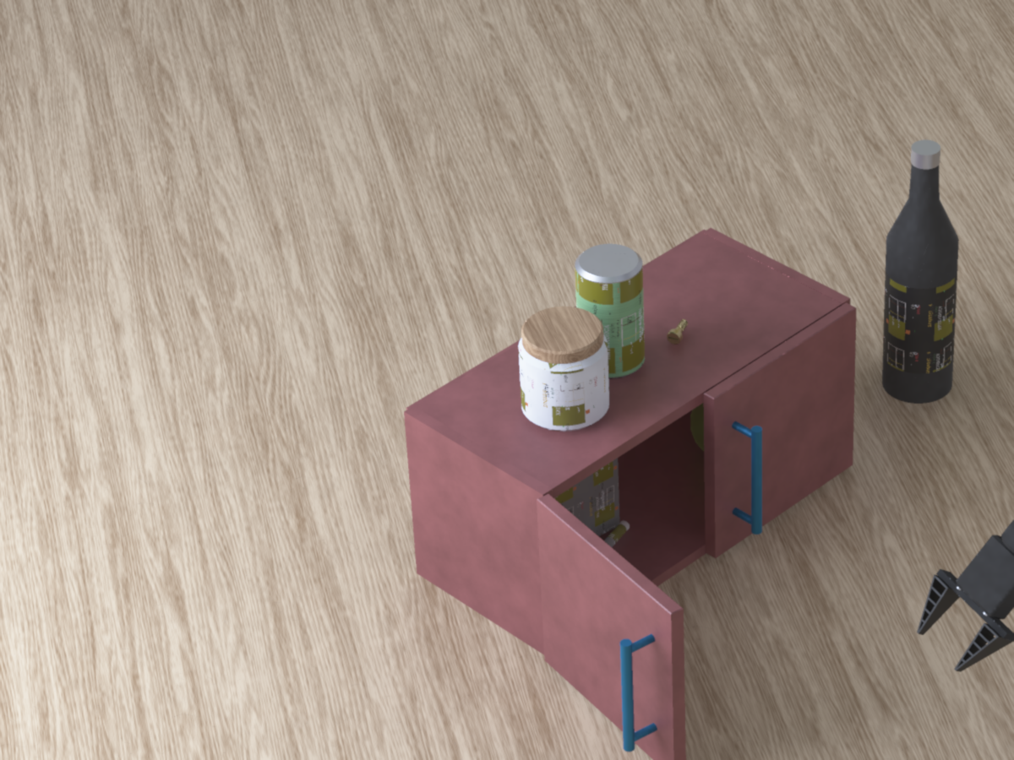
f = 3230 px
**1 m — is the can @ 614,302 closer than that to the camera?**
no

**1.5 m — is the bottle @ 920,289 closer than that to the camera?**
no

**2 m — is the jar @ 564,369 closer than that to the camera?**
no

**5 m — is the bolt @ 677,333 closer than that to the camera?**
yes

